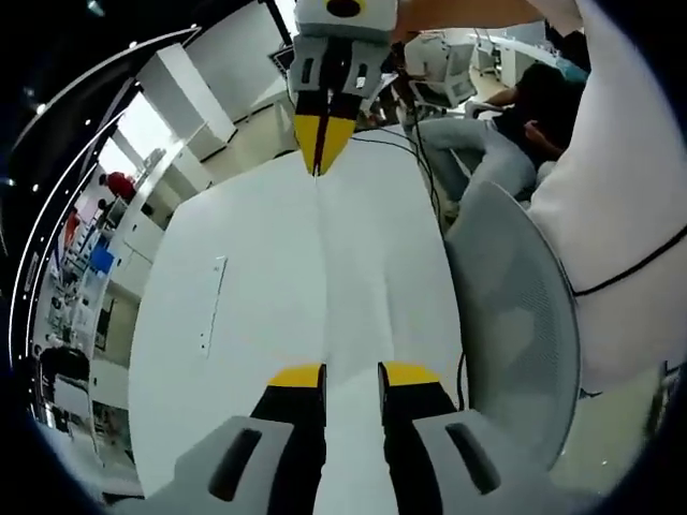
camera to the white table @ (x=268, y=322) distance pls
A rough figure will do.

46 centimetres

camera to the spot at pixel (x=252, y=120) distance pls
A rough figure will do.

355 centimetres

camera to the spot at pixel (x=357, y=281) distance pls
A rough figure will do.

45 centimetres

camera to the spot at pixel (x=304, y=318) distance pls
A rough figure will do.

44 centimetres

